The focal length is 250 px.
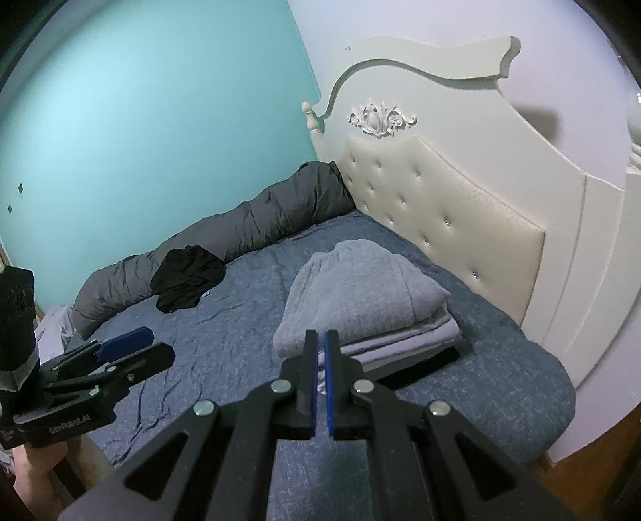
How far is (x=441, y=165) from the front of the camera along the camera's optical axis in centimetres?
42.4

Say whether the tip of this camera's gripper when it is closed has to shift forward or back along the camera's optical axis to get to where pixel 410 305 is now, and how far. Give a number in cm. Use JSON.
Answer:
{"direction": "forward", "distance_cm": 17.2}

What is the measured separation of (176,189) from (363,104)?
1.059 metres

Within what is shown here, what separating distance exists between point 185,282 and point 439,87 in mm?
1051

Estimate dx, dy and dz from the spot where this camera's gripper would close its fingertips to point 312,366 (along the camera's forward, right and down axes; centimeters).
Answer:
(-3.5, -0.5, 0.0)

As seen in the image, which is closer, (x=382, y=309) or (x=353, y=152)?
(x=382, y=309)

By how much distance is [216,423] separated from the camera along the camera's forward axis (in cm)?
6.3

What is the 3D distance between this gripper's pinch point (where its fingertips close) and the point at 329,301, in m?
0.229

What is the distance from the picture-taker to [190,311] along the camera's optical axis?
0.834m

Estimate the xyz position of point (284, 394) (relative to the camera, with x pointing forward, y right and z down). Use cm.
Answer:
(7.6, -1.3, 4.1)

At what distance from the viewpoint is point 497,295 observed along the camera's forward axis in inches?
16.41

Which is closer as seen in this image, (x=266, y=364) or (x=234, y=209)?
(x=266, y=364)

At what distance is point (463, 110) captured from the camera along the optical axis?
29.5cm

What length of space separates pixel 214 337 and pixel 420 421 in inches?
28.56

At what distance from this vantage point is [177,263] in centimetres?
97.4

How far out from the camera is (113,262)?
1149mm

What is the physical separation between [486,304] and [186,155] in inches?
55.80

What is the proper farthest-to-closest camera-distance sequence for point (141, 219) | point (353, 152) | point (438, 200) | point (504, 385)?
point (141, 219), point (353, 152), point (438, 200), point (504, 385)

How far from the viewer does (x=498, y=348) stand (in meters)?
0.344

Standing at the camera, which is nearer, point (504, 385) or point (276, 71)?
point (504, 385)

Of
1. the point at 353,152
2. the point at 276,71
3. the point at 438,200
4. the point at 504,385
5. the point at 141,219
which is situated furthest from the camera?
the point at 141,219

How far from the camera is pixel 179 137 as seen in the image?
3.234 ft

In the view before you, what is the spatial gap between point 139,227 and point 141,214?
81 millimetres

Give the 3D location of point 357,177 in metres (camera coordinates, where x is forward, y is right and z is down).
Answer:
(0.865, 0.131, -0.364)

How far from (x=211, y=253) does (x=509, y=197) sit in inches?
41.40

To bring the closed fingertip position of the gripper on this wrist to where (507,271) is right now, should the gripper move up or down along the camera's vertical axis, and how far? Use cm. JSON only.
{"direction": "up", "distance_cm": 4.2}

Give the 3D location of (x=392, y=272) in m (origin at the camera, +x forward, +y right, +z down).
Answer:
(0.350, 0.103, -0.003)
